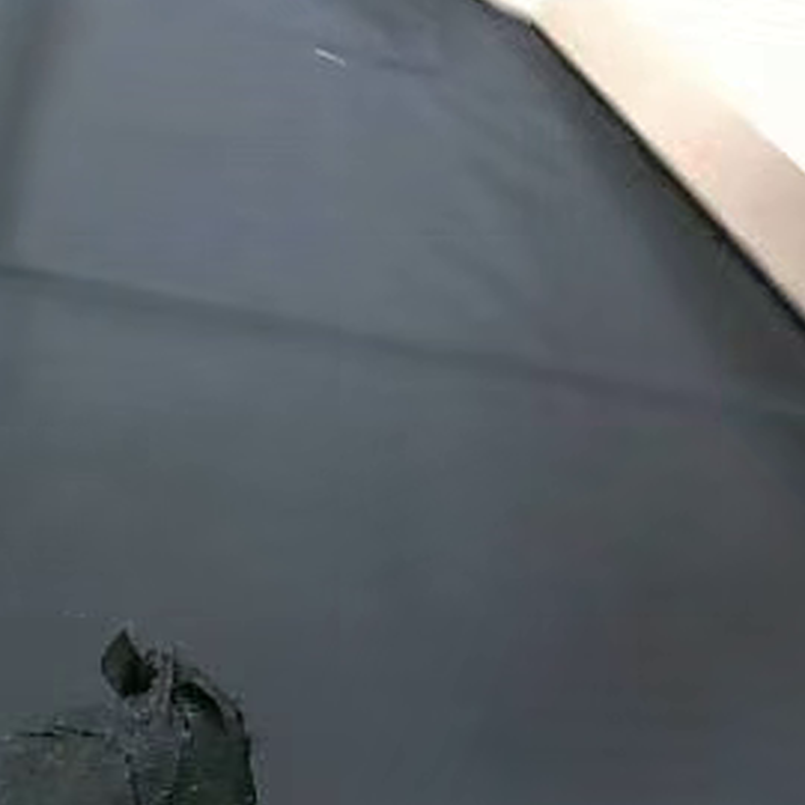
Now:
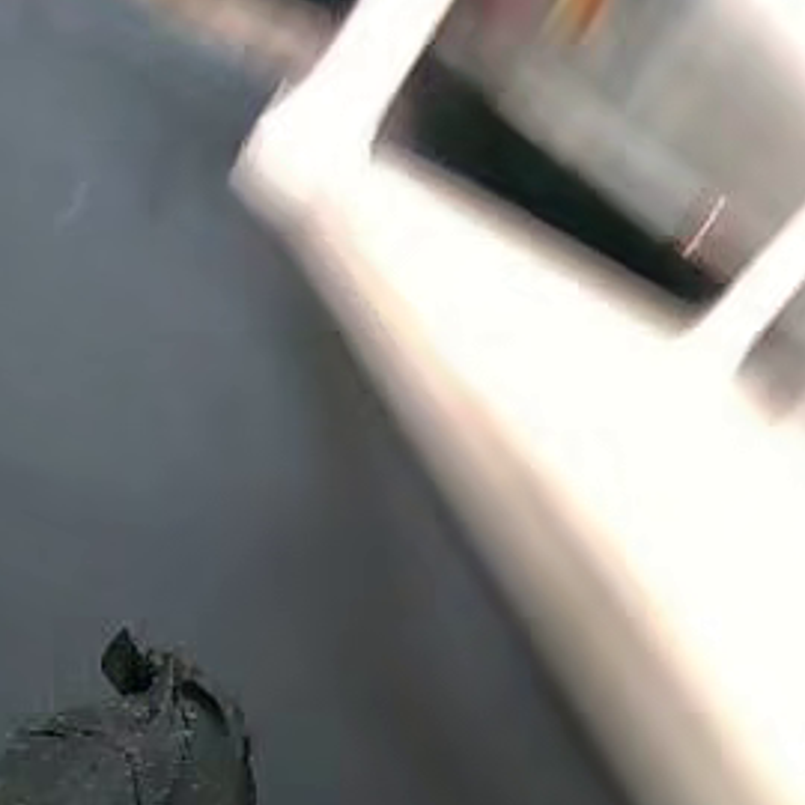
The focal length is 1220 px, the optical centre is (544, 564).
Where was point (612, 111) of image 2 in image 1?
out of view
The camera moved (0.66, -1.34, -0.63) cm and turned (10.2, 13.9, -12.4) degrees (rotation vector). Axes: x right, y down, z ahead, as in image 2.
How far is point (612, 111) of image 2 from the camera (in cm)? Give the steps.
Same point in image 1: out of view, so can't triangulate
Depth by eye ~ 85.1 cm
